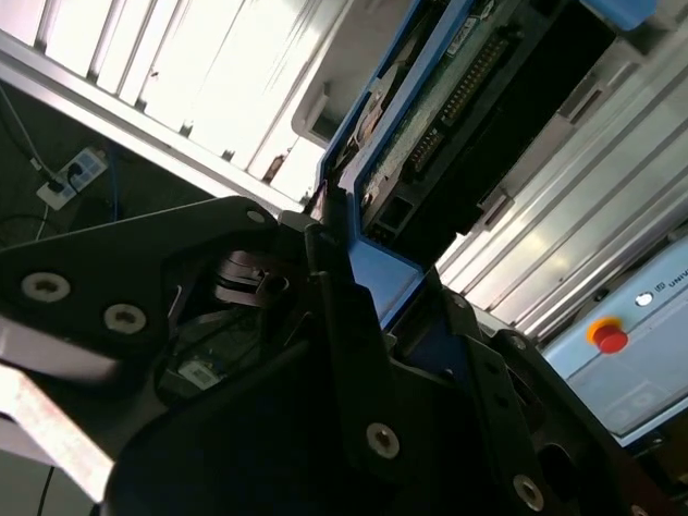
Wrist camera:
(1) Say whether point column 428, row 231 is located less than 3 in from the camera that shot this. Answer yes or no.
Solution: no
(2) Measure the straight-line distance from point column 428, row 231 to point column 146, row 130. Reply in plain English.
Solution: As the crow flies, point column 428, row 231 to point column 146, row 130 is 12.7 in.
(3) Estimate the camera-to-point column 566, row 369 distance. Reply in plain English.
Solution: In camera coordinates, point column 566, row 369 has a depth of 18.7 in.
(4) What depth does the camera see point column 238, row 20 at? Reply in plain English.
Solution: The camera sees point column 238, row 20 at a depth of 12.7 in.
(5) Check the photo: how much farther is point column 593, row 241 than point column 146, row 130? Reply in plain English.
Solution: Taking point column 146, row 130 as the reference, point column 593, row 241 is farther away by 2.9 in.
